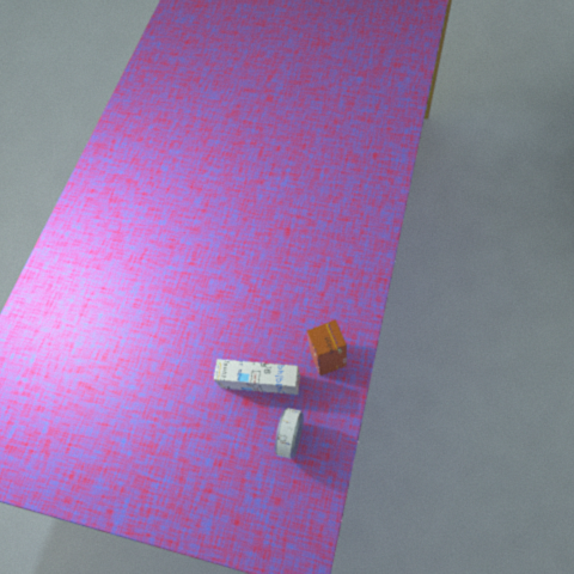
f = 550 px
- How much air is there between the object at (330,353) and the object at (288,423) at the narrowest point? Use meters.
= 0.08
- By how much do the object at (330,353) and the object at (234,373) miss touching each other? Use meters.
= 0.04
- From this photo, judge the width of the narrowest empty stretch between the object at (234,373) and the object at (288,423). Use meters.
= 0.04
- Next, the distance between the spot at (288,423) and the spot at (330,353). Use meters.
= 0.14
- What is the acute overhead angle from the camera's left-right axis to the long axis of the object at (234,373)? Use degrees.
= 7
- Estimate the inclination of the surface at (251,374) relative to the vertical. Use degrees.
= 90
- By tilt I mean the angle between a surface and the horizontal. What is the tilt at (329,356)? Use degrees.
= 89
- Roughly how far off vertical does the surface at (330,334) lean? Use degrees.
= 90
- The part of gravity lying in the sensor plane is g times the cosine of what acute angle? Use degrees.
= 65
